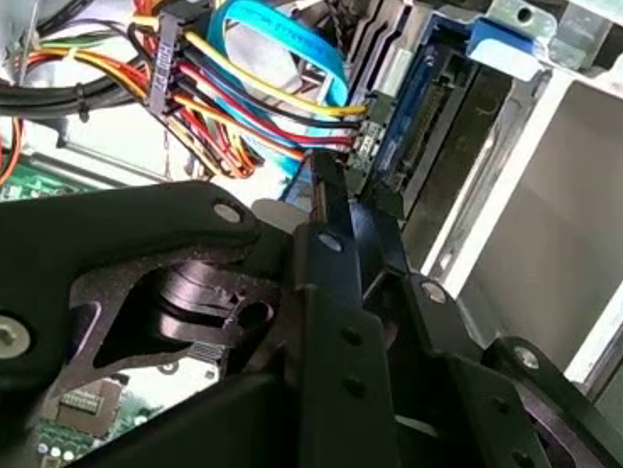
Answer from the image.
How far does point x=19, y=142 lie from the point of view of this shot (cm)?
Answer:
Around 30.3 centimetres.
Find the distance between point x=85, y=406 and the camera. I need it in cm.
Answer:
Maybe 36.8 centimetres.
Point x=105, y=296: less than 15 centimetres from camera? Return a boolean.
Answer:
true
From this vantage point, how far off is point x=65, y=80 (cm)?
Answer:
About 30.3 centimetres from the camera.
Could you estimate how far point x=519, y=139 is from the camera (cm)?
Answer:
Approximately 17.9 centimetres.
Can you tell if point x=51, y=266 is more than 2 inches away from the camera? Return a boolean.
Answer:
true
